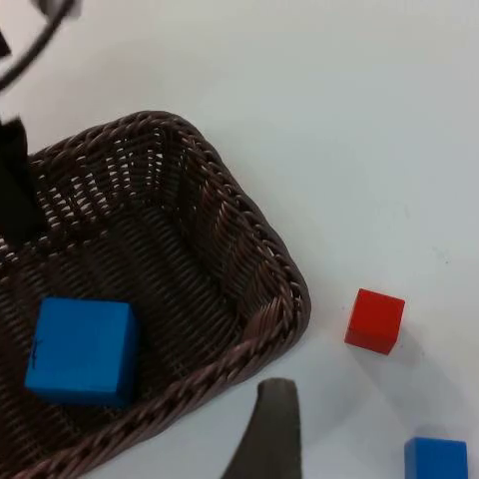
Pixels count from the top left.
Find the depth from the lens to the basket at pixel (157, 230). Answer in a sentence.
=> Seen from the camera, the basket at pixel (157, 230) lies at a depth of 42.7cm.
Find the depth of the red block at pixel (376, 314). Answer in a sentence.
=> Seen from the camera, the red block at pixel (376, 314) lies at a depth of 37.6cm.
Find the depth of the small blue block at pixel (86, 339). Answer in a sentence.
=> Seen from the camera, the small blue block at pixel (86, 339) lies at a depth of 33.0cm.
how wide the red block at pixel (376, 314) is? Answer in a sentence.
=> In reality, the red block at pixel (376, 314) is 2.8cm wide.
